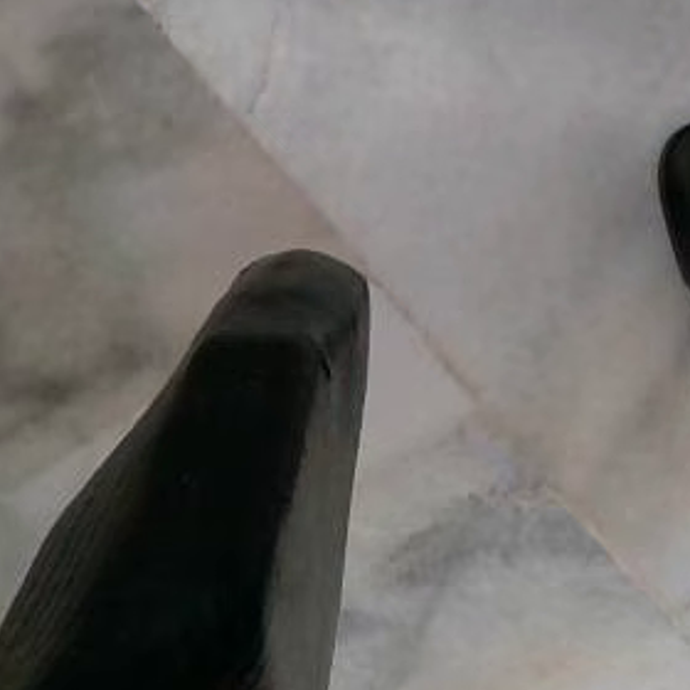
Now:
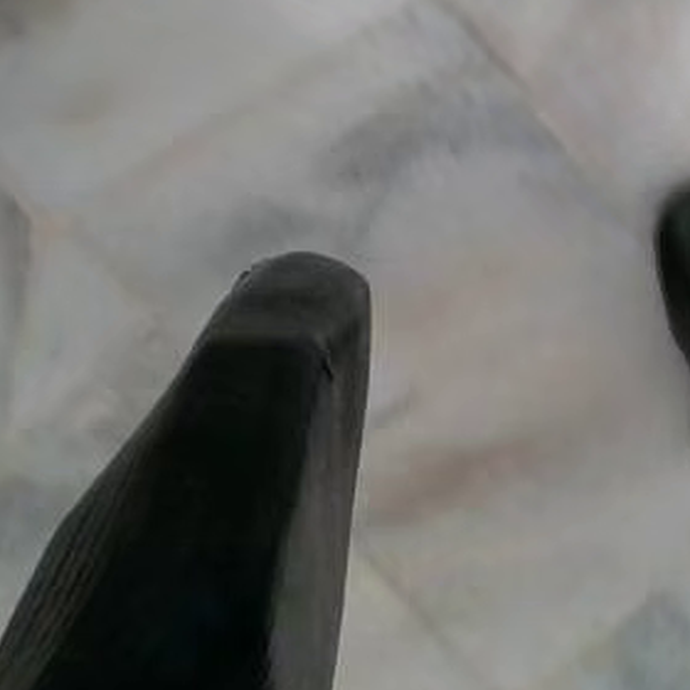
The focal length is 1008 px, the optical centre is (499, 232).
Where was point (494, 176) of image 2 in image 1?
[544, 578]
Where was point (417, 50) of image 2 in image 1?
[467, 463]
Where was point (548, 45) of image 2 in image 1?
[592, 459]
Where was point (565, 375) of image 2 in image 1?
out of view
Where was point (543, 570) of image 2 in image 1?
out of view
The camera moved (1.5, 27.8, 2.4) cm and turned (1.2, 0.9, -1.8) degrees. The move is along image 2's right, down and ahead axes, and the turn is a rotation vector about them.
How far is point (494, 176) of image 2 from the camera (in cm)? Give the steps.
Same point in image 1: (544, 578)
Lens distortion: small
With the camera's turn undone = (544, 578) rotated by (-1.2, -0.9, 1.8) degrees = (517, 603)
Parallax in y = 603 - 176 = 427 px
Pixels from centre = 603 - 232 = 371 px
Depth = (focal length * move down - pixels from centre * move ahead) / parallax = (1008 * 27.8 - 371 * 2.4) / 427 = (28022.4 - 890.4) / 427 = 27132 / 427 = 63.5 cm
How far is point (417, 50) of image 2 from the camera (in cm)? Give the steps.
Same point in image 1: (467, 463)
Lens distortion: small
With the camera's turn undone = (467, 463) rotated by (-1.2, -0.9, 1.8) degrees = (443, 484)
Parallax in y = 484 - 50 = 434 px
Pixels from centre = 484 - 232 = 252 px
Depth = (focal length * move down - pixels from centre * move ahead) / parallax = (1008 * 27.8 - 252 * 2.4) / 434 = (28022.4 - 604.8) / 434 = 27417.6 / 434 = 63.2 cm
